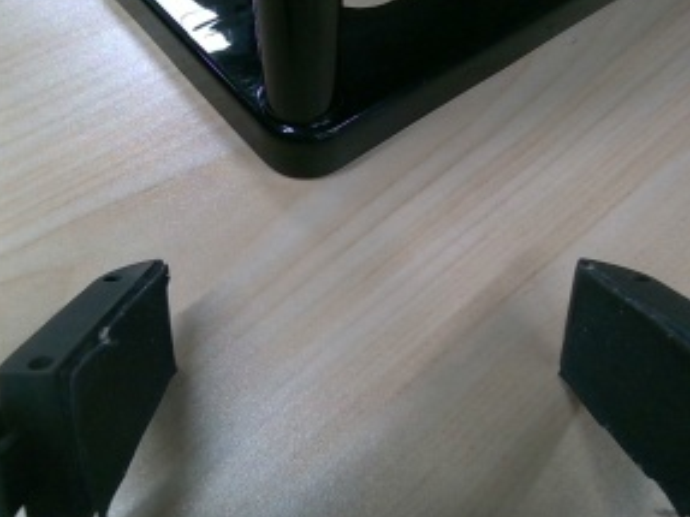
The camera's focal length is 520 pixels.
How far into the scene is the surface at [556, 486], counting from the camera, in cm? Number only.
9.5
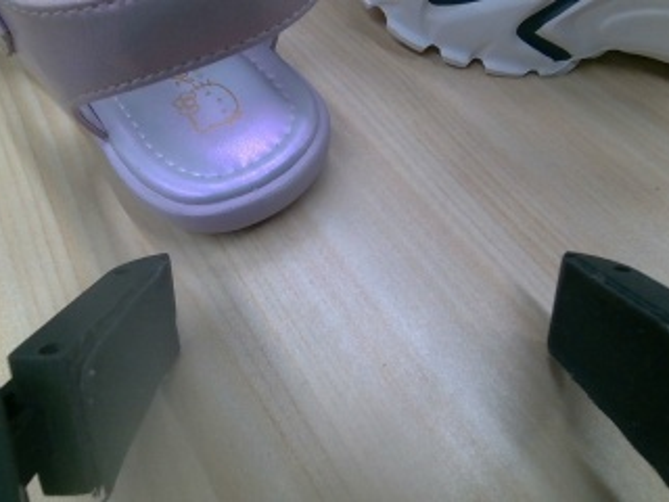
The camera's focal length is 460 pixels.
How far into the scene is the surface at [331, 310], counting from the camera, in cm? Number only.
10.5
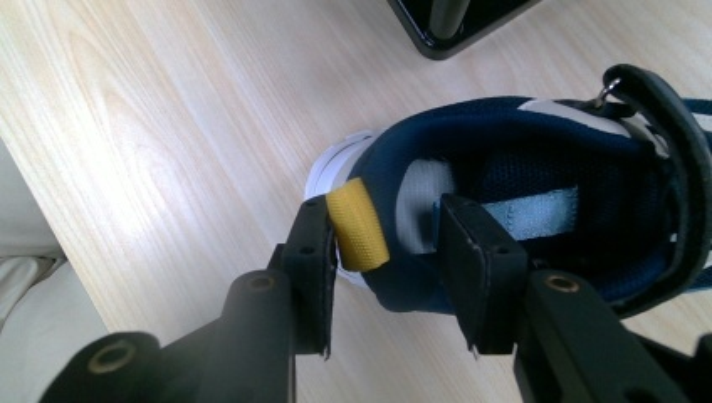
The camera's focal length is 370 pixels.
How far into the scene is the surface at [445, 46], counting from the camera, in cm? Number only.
18.4
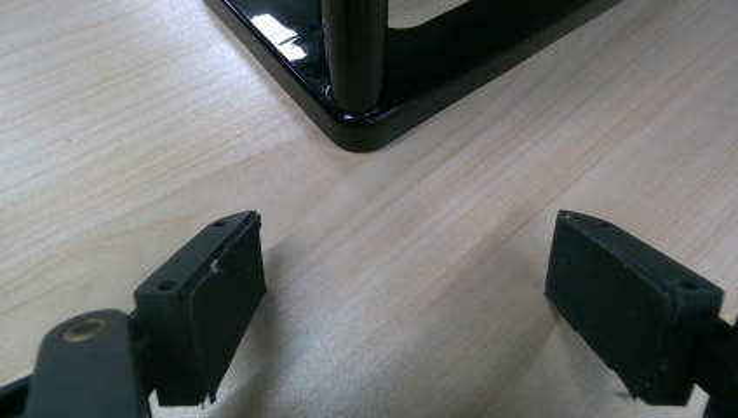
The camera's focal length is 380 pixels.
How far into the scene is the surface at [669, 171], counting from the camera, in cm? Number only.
12.2
